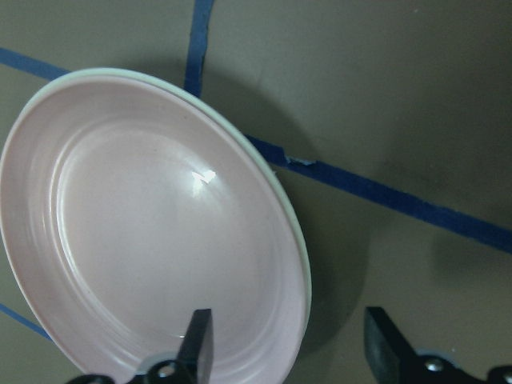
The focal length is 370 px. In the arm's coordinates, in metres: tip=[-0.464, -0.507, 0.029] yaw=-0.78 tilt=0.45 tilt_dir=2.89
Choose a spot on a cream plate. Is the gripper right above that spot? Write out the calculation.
Cream plate: pixel (146, 215)
Where the gripper would land: (301, 297)
Error right in the picture ≈ -0.102 m
Error up in the picture ≈ 0.023 m
Picture right, in the arm's axes = (cos(yaw), sin(yaw)) = (cos(-0.78), sin(-0.78)) = (0.711, -0.703)
Picture up, in the arm's axes = (-sin(yaw), cos(yaw)) = (0.703, 0.711)
Move = error right * picture right + error up * picture up = -0.102 * (0.711, -0.703) + 0.023 * (0.703, 0.711) = (-0.056, 0.088) m
Target = tip + move = (-0.464, -0.507) + (-0.056, 0.088) = (-0.520, -0.419) m
Length of the move = sqrt((-0.056)^2 + 0.088^2) = 0.104 m
Lined up (within 0.02 m)? 0.104 >= 0.02, so no
